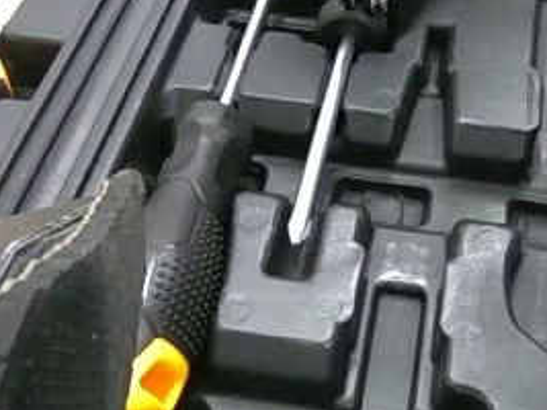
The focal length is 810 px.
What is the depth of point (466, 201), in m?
0.201
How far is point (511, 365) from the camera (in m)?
0.161
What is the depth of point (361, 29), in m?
0.214
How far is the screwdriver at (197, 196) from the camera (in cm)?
18.7
